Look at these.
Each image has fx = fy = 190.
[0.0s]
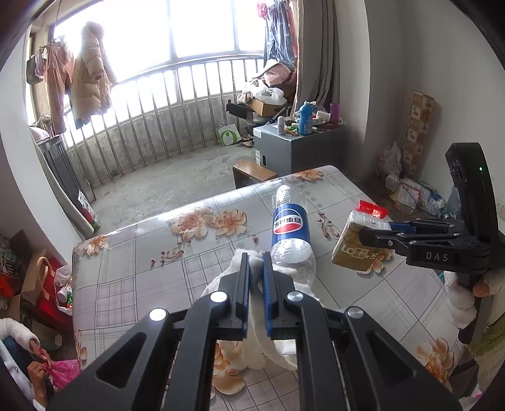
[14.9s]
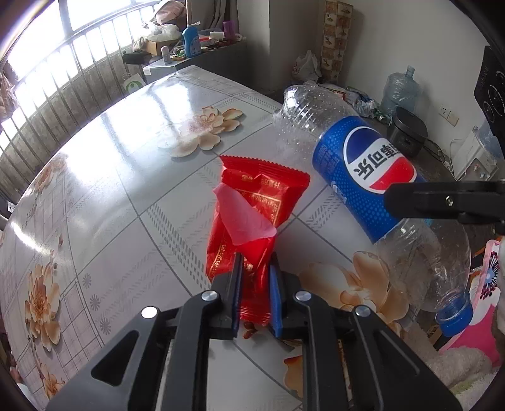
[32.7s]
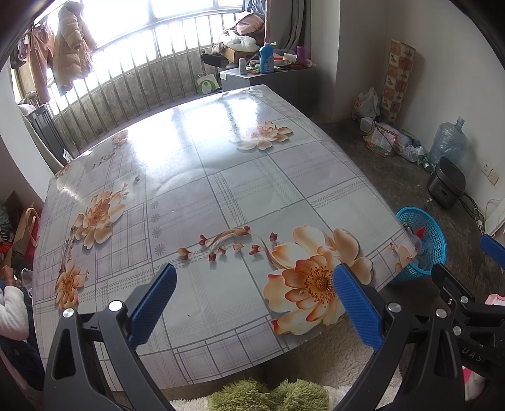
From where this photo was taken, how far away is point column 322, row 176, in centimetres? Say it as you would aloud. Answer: Twenty-five centimetres
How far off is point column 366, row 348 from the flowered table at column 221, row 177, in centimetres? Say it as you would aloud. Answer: Sixty-six centimetres
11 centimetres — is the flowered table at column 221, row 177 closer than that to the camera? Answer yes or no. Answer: No
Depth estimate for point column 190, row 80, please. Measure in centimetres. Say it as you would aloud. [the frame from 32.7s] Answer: One hundred seventy-eight centimetres
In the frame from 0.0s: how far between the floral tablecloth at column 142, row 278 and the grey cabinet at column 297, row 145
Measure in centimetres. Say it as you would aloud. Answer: Ninety-three centimetres
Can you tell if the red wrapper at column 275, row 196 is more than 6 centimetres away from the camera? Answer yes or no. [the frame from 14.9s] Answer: Yes
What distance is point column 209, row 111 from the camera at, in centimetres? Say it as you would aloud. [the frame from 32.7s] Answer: Forty-two centimetres
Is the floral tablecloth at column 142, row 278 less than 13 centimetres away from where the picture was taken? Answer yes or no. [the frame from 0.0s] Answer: No
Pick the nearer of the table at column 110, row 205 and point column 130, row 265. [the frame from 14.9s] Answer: Point column 130, row 265
